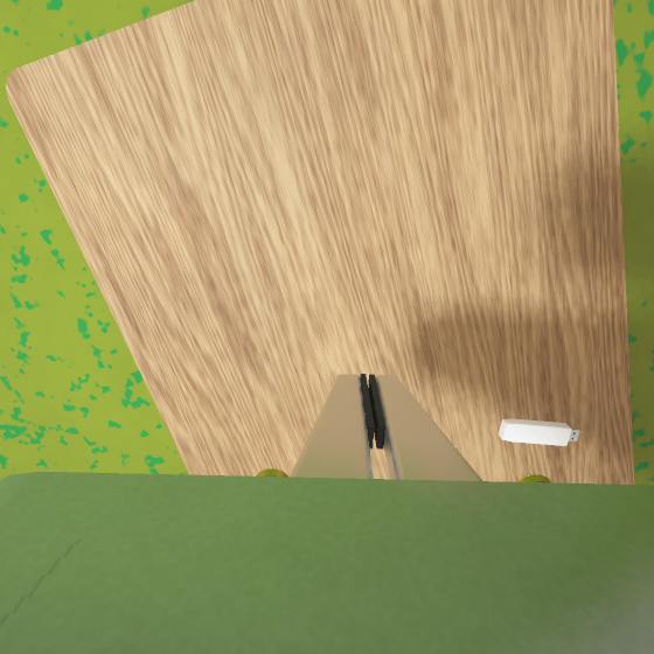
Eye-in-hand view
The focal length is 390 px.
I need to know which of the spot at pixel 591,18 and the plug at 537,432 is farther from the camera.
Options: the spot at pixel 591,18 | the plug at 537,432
the plug at 537,432
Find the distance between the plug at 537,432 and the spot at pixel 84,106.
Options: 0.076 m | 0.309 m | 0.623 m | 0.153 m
0.309 m
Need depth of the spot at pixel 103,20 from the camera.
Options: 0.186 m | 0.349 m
0.186 m
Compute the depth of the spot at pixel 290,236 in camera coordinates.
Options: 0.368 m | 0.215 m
0.215 m
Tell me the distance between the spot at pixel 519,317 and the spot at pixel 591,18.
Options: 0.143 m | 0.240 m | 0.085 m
0.143 m
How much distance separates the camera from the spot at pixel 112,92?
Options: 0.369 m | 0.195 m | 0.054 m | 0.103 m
0.195 m
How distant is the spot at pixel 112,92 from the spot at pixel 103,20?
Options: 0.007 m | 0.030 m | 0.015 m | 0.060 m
0.030 m
